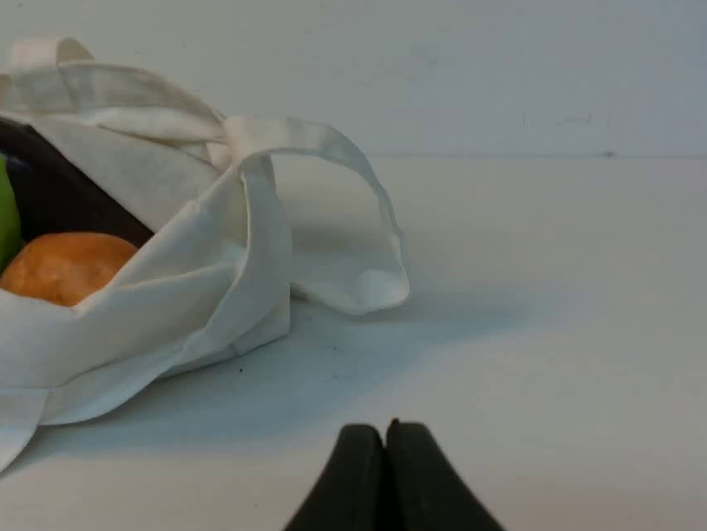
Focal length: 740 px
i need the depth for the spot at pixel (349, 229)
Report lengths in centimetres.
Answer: Its depth is about 47.7 centimetres.
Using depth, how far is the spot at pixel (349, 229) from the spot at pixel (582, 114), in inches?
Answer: Just about 7.6 inches.
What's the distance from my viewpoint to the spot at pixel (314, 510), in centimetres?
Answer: It's about 8.7 centimetres away.
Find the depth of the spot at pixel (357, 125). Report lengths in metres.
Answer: 0.552 metres from the camera.
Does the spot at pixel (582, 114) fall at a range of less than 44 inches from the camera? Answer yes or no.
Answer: yes
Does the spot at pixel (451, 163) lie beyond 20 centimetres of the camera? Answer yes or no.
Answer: yes
